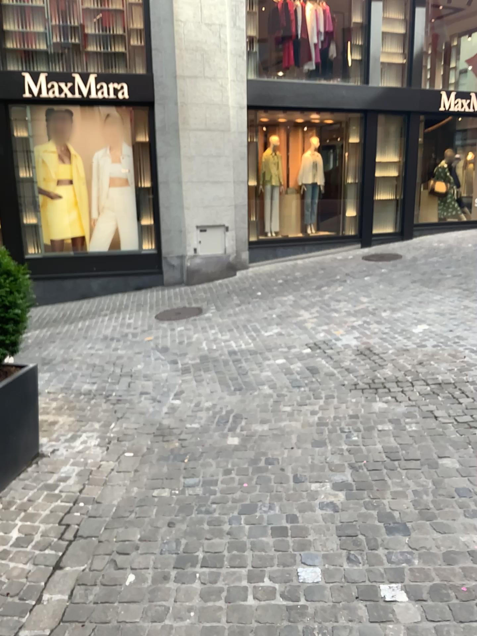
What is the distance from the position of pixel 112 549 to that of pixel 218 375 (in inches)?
99.5

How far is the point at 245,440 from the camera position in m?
3.48

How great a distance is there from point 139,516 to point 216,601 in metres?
0.75

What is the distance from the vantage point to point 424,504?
2.56 meters

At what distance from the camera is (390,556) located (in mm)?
2193

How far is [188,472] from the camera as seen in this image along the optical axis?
3.10 meters

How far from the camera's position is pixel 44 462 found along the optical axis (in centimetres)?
323

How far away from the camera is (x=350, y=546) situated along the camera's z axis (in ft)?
7.48

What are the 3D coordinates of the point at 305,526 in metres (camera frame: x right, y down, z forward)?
(0.32, 1.00, 2.46)

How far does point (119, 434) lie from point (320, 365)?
2005 mm

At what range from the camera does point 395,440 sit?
3.27m

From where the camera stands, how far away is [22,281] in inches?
118

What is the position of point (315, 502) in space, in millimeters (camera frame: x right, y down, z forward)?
(391, 956, 2658)

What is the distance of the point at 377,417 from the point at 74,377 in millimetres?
2732

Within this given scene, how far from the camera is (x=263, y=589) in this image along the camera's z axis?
208 centimetres

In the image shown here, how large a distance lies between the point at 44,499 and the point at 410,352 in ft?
11.2

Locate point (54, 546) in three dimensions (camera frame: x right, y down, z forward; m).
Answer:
(-0.85, 1.09, 2.45)
